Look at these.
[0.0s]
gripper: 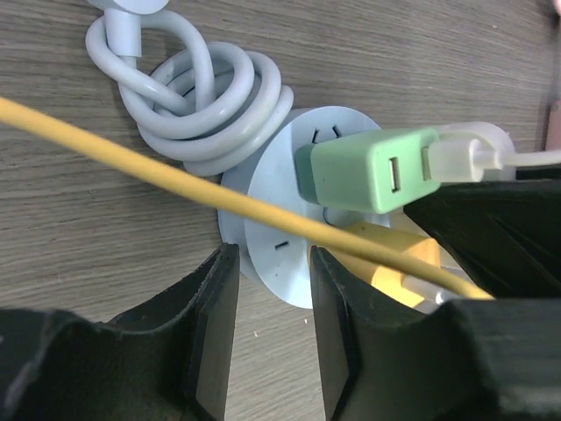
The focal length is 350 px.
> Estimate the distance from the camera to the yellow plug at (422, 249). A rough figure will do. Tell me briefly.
The yellow plug at (422, 249) sits about 139 mm away.
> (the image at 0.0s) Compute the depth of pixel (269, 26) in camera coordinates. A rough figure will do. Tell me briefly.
Somewhere near 166 mm.
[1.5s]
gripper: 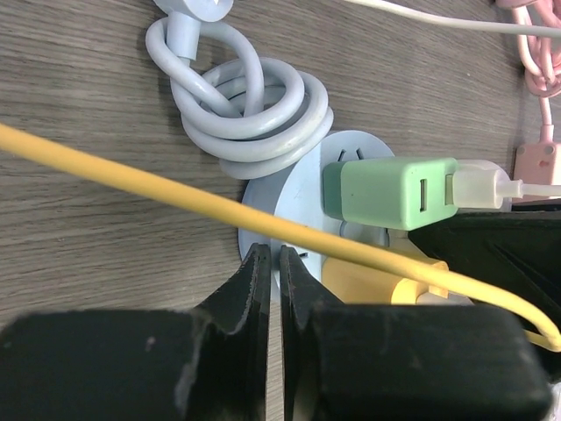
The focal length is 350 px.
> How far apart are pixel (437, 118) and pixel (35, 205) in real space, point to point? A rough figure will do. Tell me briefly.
Roughly 260 mm in a straight line.
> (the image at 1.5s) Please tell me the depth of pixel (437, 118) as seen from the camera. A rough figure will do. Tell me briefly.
262 mm or so.
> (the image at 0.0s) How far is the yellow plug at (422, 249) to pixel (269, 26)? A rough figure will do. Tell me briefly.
About 125 mm, straight-line.
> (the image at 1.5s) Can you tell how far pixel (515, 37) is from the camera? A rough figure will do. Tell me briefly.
Somewhere near 318 mm.
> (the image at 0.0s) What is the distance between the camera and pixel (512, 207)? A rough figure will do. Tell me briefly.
122 mm or so.
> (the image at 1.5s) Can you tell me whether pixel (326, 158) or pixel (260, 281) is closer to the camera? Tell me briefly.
The nearer one is pixel (260, 281).
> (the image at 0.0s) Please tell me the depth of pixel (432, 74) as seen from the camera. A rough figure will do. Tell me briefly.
Close to 236 mm.
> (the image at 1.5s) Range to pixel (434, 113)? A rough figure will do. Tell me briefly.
257 mm from the camera.
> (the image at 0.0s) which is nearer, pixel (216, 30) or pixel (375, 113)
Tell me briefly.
Pretty sure it's pixel (216, 30).
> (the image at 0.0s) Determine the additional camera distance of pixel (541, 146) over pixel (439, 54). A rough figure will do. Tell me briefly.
Looks like 105 mm.
